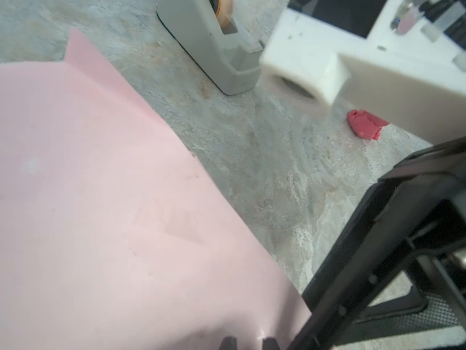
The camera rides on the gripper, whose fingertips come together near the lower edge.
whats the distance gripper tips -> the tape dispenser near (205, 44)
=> 247 millimeters.
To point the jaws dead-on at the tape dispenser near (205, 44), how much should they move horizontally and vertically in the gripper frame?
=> Left: 44 millimeters and up: 90 millimeters.
